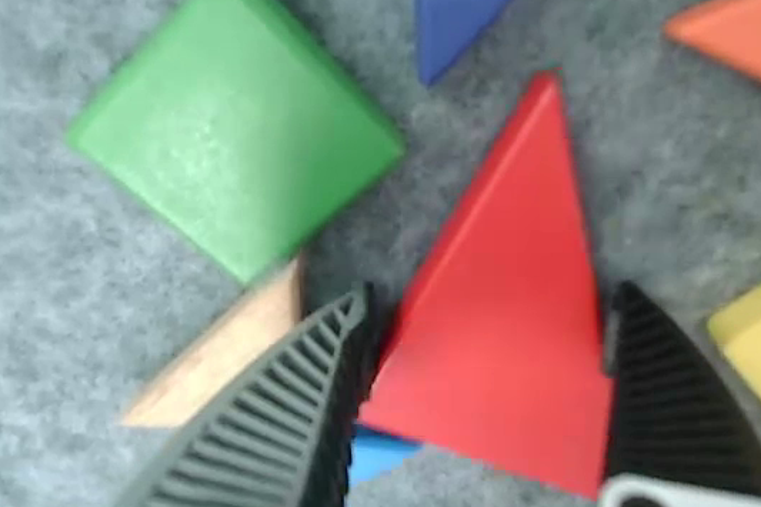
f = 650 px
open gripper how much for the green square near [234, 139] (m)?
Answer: Approximately 0.034 m.
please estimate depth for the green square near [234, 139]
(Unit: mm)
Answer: Approximately 93 mm.
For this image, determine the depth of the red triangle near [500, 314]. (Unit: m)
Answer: Around 0.109 m.
